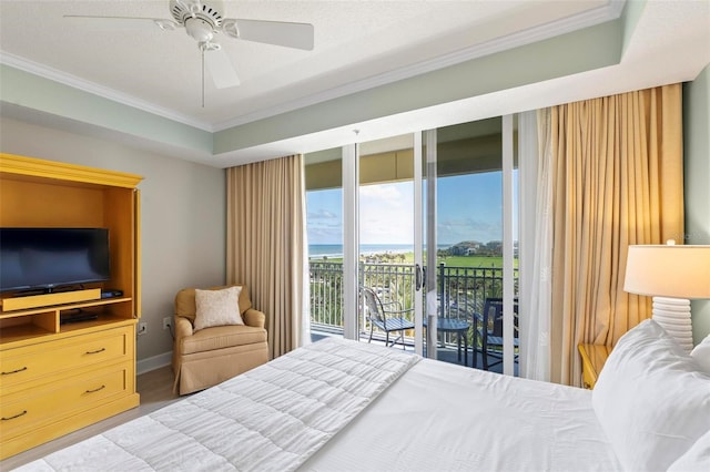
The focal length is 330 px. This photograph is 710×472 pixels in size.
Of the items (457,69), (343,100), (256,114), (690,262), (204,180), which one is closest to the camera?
(690,262)

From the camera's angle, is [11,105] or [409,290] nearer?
[11,105]

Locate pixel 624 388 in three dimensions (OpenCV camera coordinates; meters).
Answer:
(0.88, 0.50, 1.08)

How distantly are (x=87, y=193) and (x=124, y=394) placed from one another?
5.88 ft

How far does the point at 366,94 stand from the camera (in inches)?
103

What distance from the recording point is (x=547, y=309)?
239 cm

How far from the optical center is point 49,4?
5.81 ft

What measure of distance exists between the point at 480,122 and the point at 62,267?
3544mm

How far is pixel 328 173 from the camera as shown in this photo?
11.9ft

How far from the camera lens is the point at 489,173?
2.73 meters

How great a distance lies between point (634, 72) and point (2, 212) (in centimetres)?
434

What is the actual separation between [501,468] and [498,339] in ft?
6.11

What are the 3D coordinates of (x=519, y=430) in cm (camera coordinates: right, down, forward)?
(60, 71, 120)

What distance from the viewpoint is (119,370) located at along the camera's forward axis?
2670 millimetres

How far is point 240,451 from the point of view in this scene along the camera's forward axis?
3.45ft

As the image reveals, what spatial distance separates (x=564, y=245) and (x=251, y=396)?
7.38ft

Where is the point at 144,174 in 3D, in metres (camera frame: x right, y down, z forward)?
(-2.19, -0.64, 3.45)

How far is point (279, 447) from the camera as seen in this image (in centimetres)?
108

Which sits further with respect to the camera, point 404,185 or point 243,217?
point 243,217

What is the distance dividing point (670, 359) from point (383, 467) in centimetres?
99

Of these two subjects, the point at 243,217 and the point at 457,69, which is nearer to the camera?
the point at 457,69

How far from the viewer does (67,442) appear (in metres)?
2.27

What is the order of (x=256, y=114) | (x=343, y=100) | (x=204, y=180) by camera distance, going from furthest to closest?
(x=204, y=180) → (x=256, y=114) → (x=343, y=100)
